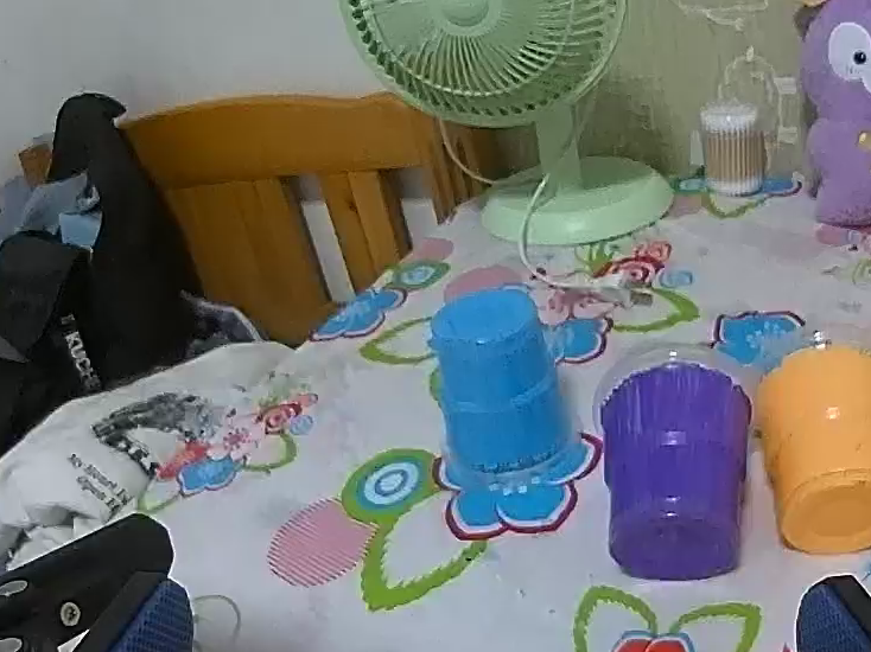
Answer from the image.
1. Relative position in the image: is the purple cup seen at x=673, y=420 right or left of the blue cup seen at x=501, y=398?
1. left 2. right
2
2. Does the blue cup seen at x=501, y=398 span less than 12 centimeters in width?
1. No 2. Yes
2
